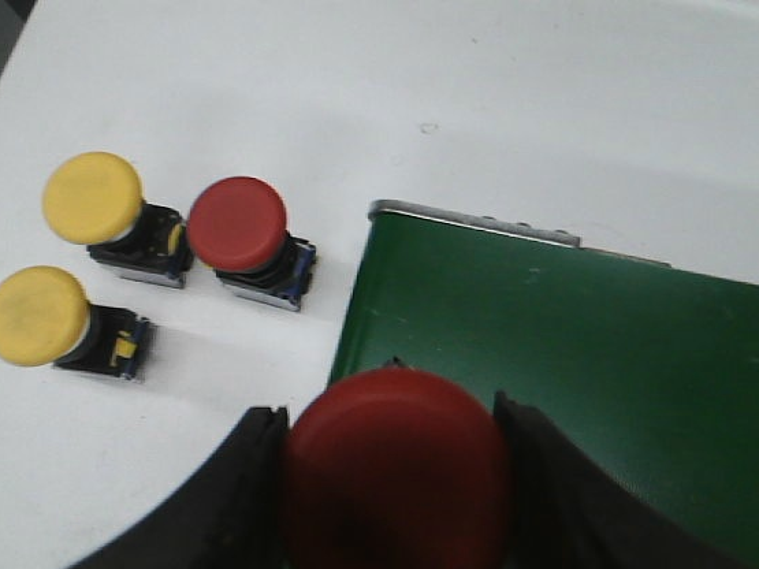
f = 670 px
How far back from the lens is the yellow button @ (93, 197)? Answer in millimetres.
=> 257 mm
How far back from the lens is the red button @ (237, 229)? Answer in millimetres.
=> 251 mm
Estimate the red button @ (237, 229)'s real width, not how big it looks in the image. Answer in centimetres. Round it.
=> 4 cm
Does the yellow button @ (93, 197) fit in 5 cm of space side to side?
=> yep
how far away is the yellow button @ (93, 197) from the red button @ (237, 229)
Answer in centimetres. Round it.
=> 6 cm
